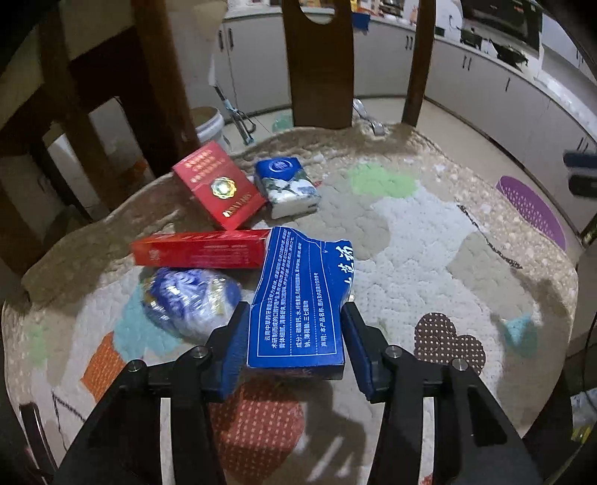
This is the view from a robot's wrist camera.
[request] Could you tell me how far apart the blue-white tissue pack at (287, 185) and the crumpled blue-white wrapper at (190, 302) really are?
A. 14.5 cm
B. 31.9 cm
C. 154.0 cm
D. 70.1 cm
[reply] A
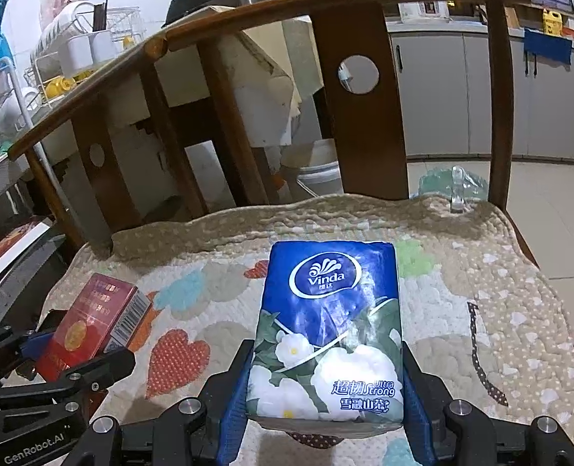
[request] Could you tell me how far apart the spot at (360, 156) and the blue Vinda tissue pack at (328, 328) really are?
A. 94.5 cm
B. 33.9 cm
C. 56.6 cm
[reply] B
